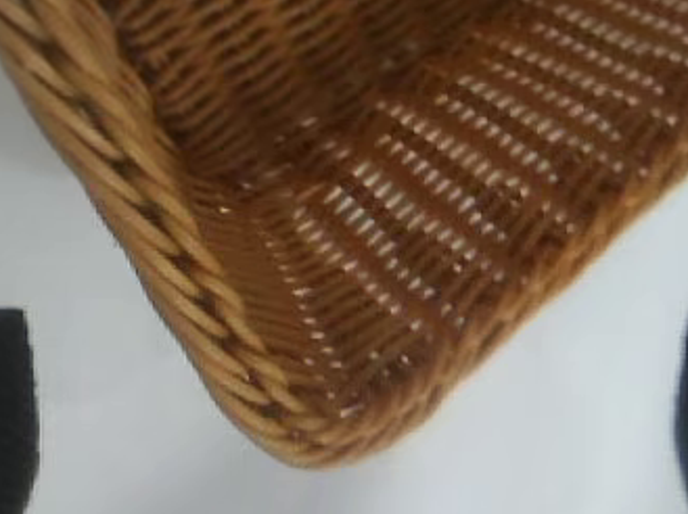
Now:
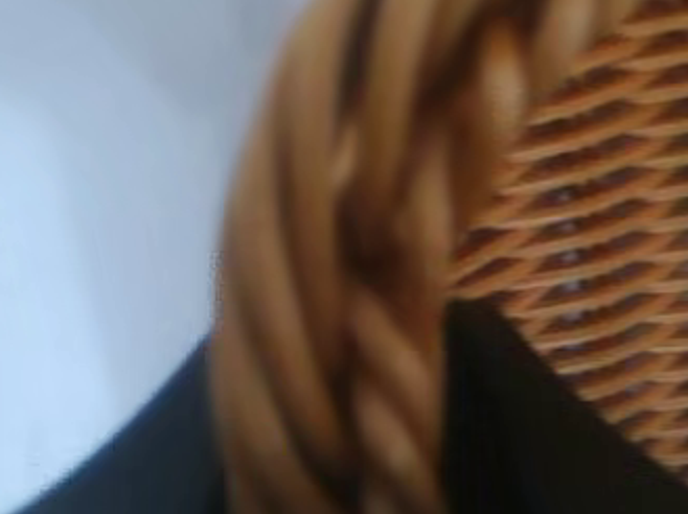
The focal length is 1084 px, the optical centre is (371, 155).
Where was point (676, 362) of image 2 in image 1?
out of view
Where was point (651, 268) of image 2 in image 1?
out of view
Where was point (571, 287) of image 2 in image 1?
out of view
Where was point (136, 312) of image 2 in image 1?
out of view
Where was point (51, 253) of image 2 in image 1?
out of view
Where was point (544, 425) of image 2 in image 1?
on the gripper
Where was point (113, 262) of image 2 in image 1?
out of view
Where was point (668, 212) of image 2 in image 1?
out of view
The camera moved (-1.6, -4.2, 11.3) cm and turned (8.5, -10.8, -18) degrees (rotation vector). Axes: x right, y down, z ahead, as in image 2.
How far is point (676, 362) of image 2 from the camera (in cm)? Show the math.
Match in image 1: out of view, so can't triangulate
Depth ≈ 18.1 cm
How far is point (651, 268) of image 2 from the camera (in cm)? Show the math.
Match in image 1: out of view, so can't triangulate
Depth ≈ 17.4 cm
